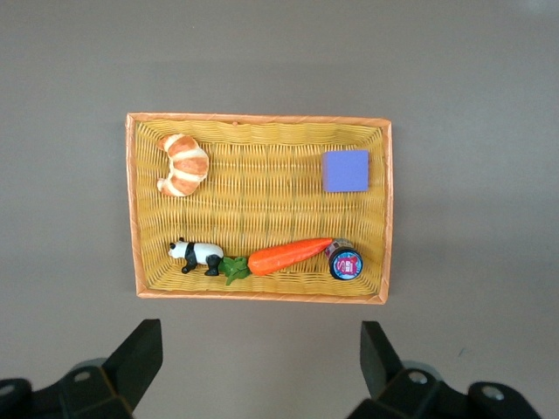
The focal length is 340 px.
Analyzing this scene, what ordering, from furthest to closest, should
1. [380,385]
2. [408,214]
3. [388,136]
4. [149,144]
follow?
1. [408,214]
2. [149,144]
3. [388,136]
4. [380,385]

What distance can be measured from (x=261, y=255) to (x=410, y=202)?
0.267 m

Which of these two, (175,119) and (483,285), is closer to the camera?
(175,119)

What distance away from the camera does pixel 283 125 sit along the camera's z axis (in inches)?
19.86

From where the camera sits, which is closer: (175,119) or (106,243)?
(175,119)

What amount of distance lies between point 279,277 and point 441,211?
0.977 feet

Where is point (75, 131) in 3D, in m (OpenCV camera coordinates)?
(-0.346, -0.137, 0.562)

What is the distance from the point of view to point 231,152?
56.1 centimetres

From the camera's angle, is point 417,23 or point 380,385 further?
point 417,23

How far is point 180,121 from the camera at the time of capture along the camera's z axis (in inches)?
19.99

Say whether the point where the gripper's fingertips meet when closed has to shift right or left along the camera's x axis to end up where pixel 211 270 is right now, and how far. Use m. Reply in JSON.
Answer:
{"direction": "left", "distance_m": 0.105}

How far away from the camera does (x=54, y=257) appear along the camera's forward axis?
1.922ft

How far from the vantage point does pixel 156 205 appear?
21.99 inches

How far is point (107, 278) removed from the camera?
590 mm

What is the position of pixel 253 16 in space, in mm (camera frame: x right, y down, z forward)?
(-46, -317, 540)

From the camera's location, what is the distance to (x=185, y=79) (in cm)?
55.2

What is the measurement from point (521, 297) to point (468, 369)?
16.0cm

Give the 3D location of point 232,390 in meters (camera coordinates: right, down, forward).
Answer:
(-0.090, 0.322, 0.610)

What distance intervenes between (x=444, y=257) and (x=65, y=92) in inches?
27.36

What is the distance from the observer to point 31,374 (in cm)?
60.8

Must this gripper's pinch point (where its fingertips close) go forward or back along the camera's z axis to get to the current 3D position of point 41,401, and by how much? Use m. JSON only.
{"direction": "back", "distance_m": 0.064}

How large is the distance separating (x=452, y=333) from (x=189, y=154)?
543 millimetres

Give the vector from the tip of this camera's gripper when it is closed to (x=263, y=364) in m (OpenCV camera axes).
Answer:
(-0.023, 0.209, 0.440)

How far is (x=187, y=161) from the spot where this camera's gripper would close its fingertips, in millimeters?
400

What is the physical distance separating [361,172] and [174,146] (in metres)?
0.287

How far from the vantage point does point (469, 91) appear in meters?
0.551

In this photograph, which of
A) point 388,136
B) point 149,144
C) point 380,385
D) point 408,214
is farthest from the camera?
point 408,214
